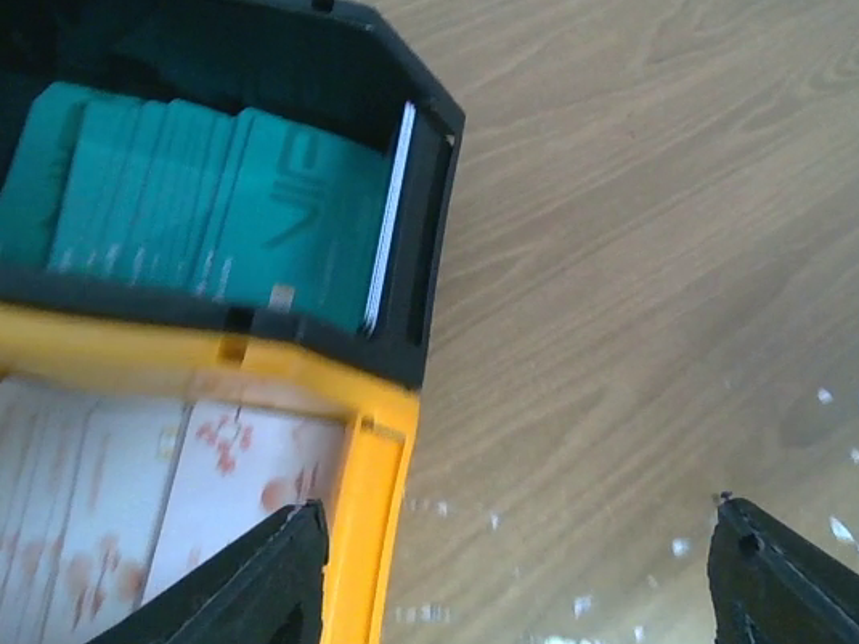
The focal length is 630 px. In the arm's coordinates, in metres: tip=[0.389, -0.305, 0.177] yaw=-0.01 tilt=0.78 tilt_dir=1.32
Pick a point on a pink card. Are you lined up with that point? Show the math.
Pink card: at (251, 461)
Where the gripper would land if it went straight down: (422, 525)
Gap right in the picture ≈ -0.063 m
Gap up in the picture ≈ 0.022 m
Picture right, in the arm's axes = (cos(yaw), sin(yaw)) = (cos(-0.01), sin(-0.01)) = (1.000, -0.010)
Picture up, in the arm's axes = (-sin(yaw), cos(yaw)) = (0.010, 1.000)
Move = gap right * picture right + gap up * picture up = -0.063 * (1.000, -0.010) + 0.022 * (0.010, 1.000) = (-0.063, 0.023) m
Target = tip + move = (0.389, -0.305) + (-0.063, 0.023) = (0.326, -0.282) m
Length of the move = sqrt((-0.063)^2 + 0.023^2) = 0.067 m
Lined up (within 0.02 m)? 0.067 >= 0.02, so no
